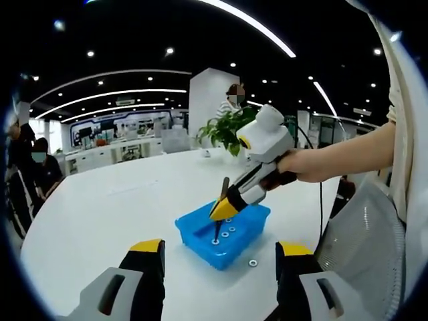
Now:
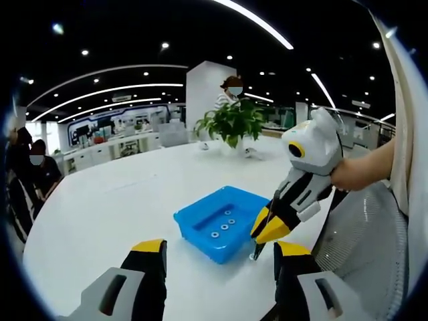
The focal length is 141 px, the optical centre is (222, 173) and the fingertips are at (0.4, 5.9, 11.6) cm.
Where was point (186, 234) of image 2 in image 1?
[187, 240]
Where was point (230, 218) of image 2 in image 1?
[230, 226]
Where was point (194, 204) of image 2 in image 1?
[195, 212]
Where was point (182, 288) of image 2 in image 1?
[182, 292]
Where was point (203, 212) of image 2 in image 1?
[204, 219]
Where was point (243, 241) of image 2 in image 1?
[244, 248]
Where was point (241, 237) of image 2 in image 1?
[242, 244]
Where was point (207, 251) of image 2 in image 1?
[207, 258]
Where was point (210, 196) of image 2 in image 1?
[211, 204]
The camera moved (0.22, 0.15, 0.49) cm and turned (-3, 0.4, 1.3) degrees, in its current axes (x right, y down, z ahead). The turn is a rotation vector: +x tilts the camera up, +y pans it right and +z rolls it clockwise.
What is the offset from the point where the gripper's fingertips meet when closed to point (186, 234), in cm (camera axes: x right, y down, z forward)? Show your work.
Match in image 1: (187, 240)
Lens distortion: small
With the camera's turn undone = (187, 240) rotated by (3, -0.4, -1.3) degrees = (188, 232)
Parallax in x = 188 − 186 = 2 px, too small to triangulate
Estimated depth ≈ 23.3 cm
Right of the camera ≈ -6.4 cm
Down from the camera ≈ 11.0 cm
From the fingertips = (right, down, depth) − fingertips = (-6.4, 11.0, 23.3) − (0.4, 5.9, 11.6) = (-6.8, 5.1, 11.7) cm
Between the fingers? no
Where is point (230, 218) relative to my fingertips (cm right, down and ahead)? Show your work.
Match in image 1: (230, 226)
Lens distortion: small
With the camera's turn undone = (230, 226) rotated by (3, -0.4, -1.3) degrees = (230, 218)
Parallax in x = 230 − 230 = 0 px, too small to triangulate
Estimated depth ≈ 31.5 cm
Right of the camera ≈ 1.9 cm
Down from the camera ≈ 10.4 cm
From the fingertips = (right, down, depth) − fingertips = (1.9, 10.4, 31.5) − (0.4, 5.9, 11.6) = (1.5, 4.5, 19.9) cm
Between the fingers? no
